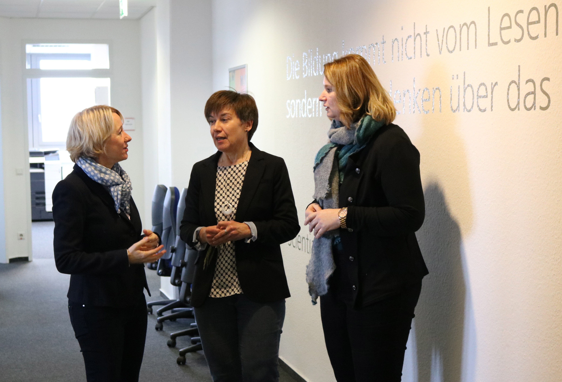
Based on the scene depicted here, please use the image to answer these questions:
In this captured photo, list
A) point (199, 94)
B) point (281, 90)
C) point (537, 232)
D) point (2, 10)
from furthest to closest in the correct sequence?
point (2, 10) > point (199, 94) > point (281, 90) > point (537, 232)

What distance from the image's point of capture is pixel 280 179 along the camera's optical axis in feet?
7.13

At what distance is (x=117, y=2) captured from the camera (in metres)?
6.58

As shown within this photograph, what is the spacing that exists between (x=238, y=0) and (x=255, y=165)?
261 centimetres

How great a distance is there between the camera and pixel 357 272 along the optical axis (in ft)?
6.18

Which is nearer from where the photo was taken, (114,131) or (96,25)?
(114,131)

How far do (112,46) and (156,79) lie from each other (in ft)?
5.14

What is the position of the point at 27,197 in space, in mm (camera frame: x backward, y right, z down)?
(-7539, -3438, 90)

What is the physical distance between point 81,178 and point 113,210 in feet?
0.54

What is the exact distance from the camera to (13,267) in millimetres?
7199

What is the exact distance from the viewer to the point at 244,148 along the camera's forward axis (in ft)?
7.29

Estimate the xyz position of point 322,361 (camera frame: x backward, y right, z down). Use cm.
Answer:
(-317, 24, 97)

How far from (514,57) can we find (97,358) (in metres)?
1.74

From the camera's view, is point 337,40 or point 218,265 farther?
point 337,40

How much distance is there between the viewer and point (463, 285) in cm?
201

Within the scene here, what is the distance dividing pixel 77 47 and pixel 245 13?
8.36 m

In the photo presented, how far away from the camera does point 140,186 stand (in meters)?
7.98

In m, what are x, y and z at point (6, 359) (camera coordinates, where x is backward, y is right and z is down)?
(-3.97, -1.96, 1.20)

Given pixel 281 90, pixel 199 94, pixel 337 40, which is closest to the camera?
pixel 337 40

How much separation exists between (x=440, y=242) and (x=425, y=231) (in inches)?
4.0

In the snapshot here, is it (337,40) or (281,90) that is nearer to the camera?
(337,40)

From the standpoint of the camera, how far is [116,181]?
207cm

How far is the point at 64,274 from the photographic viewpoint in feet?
22.5
